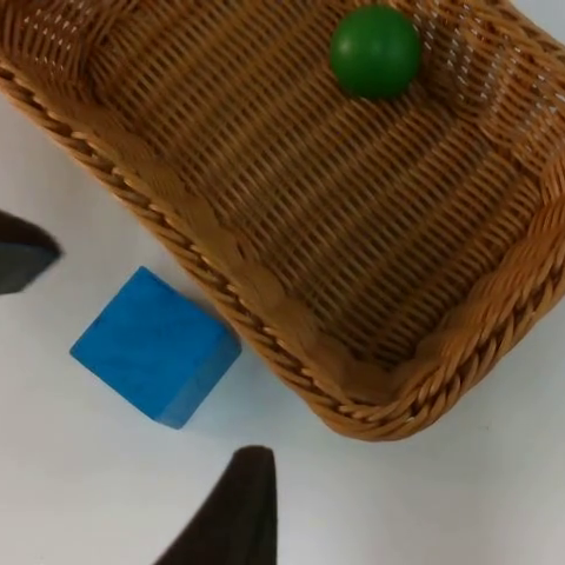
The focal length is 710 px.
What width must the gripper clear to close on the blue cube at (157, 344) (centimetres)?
6.2 centimetres

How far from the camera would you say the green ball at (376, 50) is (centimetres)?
34.1 centimetres

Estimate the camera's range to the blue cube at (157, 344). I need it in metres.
0.306 metres

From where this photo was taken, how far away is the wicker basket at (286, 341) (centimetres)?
28.9 centimetres

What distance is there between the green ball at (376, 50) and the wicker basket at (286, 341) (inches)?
5.9 inches

